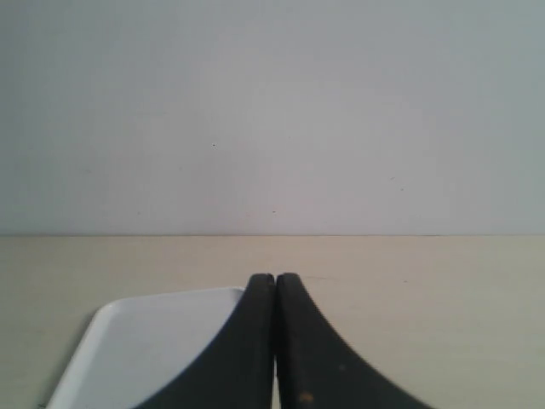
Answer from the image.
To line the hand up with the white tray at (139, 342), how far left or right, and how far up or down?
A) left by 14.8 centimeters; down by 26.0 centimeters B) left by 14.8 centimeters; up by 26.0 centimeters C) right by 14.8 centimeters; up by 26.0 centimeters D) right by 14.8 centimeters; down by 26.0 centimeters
A
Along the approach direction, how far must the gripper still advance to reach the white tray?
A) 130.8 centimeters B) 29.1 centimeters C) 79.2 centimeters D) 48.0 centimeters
B
